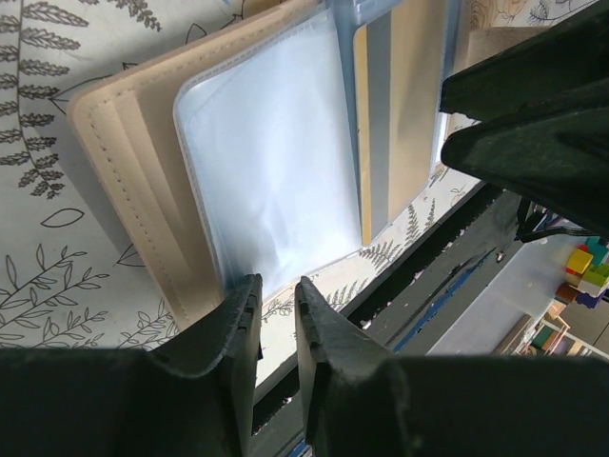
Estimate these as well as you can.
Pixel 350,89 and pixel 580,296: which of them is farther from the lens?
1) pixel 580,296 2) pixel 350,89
1

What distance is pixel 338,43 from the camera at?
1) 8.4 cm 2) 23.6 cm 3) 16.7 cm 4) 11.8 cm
4

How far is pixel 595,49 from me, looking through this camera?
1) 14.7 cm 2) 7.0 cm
1

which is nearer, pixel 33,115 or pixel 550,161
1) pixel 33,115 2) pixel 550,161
1

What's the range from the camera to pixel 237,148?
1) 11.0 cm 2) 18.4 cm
1

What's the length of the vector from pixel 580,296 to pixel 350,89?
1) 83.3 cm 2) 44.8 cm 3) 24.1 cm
1

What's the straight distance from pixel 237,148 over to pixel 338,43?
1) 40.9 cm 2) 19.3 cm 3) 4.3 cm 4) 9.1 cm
3

